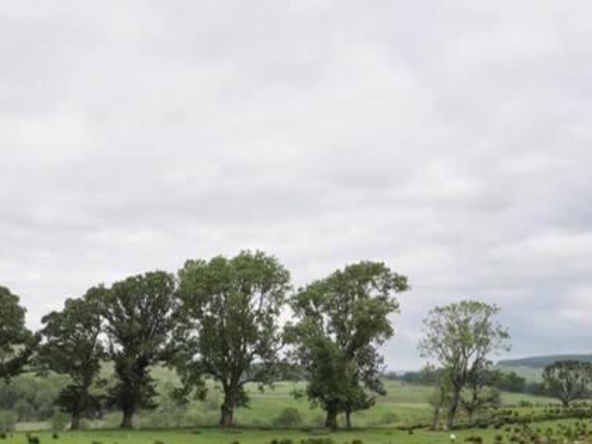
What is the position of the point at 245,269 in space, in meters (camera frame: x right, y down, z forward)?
(-4.59, 4.25, 56.88)

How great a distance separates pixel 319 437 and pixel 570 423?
24.4 m

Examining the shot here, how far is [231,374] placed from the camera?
55912 mm

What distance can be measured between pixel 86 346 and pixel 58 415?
1548cm

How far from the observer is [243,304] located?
5577 centimetres

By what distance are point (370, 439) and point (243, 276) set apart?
16.5m

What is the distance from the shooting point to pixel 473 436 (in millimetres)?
50785

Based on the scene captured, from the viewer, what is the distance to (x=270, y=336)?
5680 centimetres

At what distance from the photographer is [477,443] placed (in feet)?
149

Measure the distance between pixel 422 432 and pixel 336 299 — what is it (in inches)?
512

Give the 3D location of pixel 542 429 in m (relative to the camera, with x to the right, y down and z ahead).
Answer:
(18.73, 16.66, 55.99)

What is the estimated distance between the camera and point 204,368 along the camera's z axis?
55688 mm

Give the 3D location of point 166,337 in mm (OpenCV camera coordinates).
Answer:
(-11452, 10326, 56951)

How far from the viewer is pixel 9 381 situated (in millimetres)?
55504

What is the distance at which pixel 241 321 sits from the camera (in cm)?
5561

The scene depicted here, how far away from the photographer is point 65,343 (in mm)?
55632

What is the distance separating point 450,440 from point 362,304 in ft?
46.2
